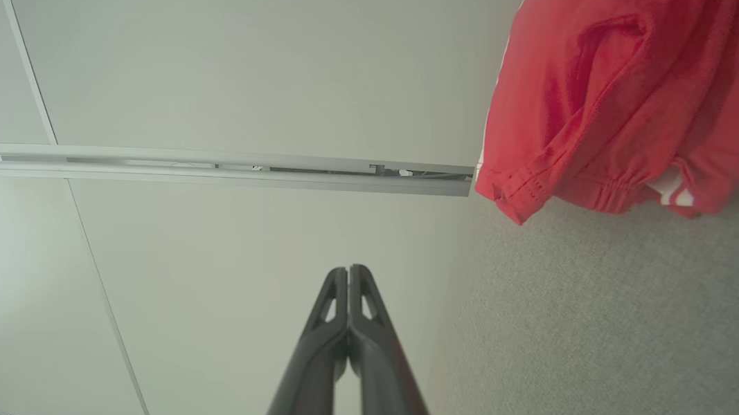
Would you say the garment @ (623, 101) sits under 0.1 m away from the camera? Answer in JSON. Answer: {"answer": false}
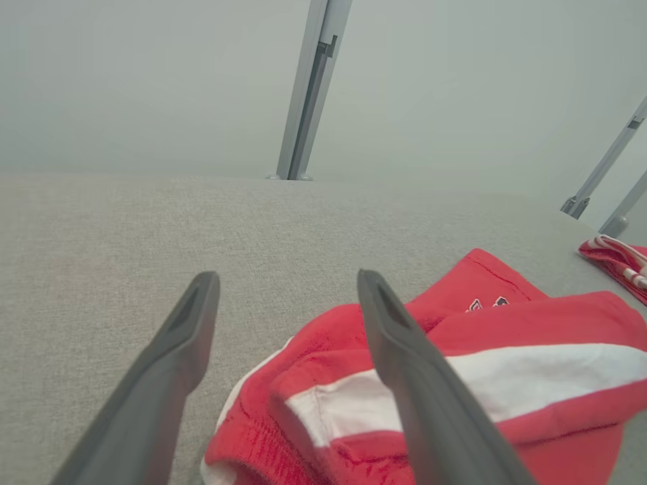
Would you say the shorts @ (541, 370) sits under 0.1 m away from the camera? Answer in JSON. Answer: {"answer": false}
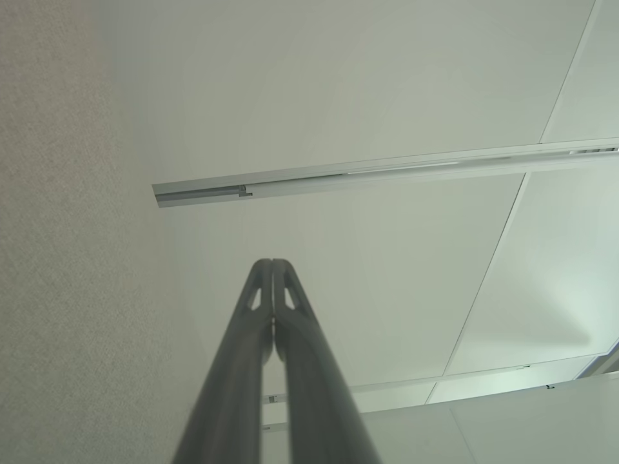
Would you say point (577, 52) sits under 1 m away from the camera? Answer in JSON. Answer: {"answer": true}
